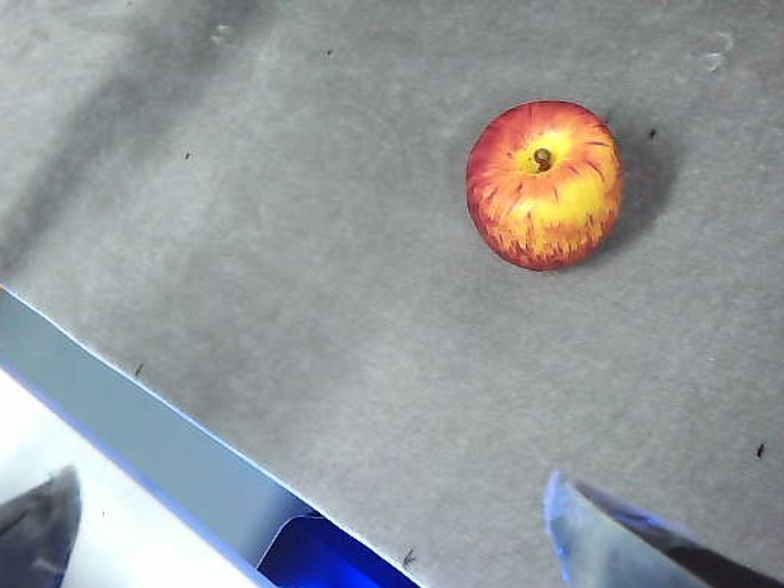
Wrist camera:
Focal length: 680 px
<question>Jaw opening for the apple?
(A) 32mm (B) 15mm (C) 67mm</question>
<answer>(C) 67mm</answer>
<question>Guess how far the apple is from the lens.
(A) 447mm (B) 297mm</question>
<answer>(B) 297mm</answer>
